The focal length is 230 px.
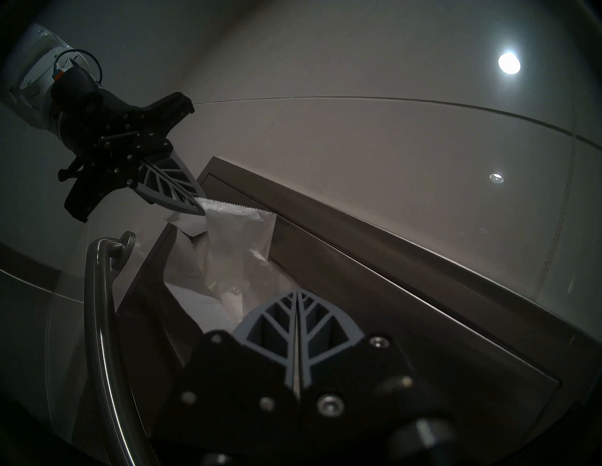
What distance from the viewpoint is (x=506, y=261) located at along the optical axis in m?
0.105

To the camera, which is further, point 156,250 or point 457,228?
point 156,250

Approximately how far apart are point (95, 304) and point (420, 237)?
343 mm

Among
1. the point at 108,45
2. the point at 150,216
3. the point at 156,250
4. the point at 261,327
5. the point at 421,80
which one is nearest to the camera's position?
the point at 261,327

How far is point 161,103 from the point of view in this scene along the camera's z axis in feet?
0.621

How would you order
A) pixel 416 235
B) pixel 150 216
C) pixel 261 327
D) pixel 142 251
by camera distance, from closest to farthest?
1. pixel 261 327
2. pixel 416 235
3. pixel 142 251
4. pixel 150 216

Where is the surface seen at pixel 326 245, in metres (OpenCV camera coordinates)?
(0.022, 0.011, 0.166)

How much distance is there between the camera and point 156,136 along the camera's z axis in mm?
176

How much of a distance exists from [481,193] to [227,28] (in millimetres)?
1435

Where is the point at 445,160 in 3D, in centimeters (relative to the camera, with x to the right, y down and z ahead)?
(10.2, -4.9, 14.7)

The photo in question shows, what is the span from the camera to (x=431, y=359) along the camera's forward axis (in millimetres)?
103

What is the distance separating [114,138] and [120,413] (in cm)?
22.2

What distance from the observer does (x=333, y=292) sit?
149 millimetres

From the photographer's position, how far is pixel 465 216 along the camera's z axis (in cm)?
12.7

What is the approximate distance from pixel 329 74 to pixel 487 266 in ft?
0.913

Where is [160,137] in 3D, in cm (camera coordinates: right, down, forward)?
(-11.4, -7.8, 17.6)

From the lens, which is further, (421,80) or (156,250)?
(156,250)

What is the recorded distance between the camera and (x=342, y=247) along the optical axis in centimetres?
15.9

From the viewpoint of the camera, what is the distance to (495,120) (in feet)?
0.441

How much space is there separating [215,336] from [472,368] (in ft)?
0.377

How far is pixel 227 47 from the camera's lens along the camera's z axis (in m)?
0.725

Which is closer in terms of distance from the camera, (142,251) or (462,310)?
(462,310)

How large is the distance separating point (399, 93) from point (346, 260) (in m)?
0.164
